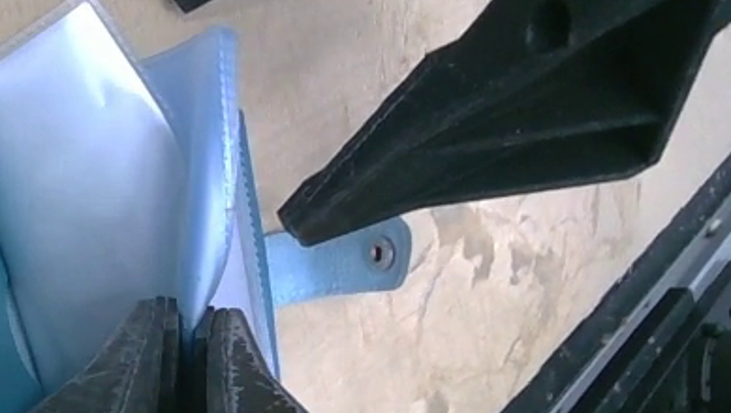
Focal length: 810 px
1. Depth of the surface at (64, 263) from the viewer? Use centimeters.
14.5
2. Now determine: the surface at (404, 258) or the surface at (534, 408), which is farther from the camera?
surface at (534, 408)
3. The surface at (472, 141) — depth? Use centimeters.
17.3
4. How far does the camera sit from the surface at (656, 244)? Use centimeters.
47.2
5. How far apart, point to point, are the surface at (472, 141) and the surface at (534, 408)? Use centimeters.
21.7
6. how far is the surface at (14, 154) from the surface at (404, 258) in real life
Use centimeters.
17.2
